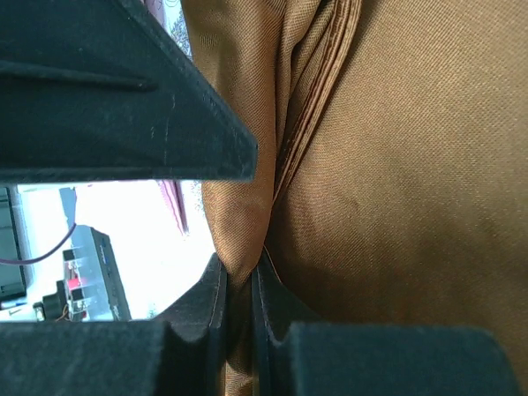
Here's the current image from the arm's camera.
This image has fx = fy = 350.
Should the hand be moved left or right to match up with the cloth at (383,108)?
right

